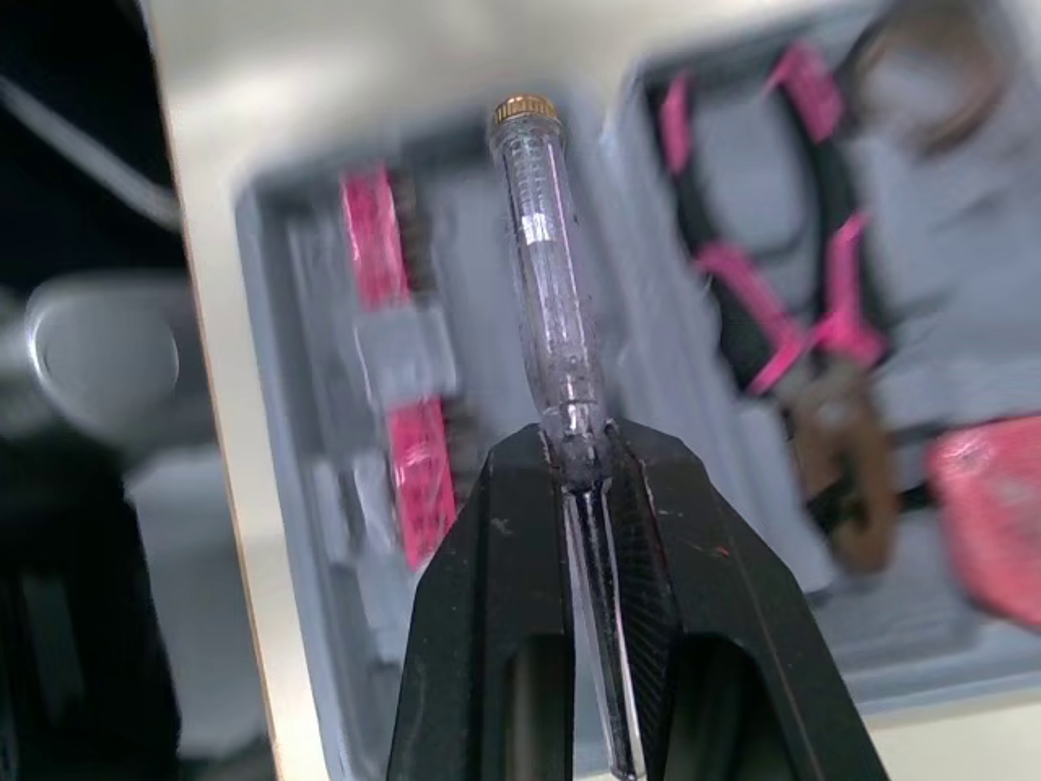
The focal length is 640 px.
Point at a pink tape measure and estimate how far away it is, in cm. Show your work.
Position in the image: (993, 519)
Endpoints: (984, 423), (984, 604)
Apparent span = 604 - 423 = 181 px
Physical span ≈ 4.8 cm
Distance = focal length · physical span / apparent span = 640 · 4.8 / 181 = 17.0 cm
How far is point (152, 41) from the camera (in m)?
0.247
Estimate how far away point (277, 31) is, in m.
0.238
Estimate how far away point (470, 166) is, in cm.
20.8
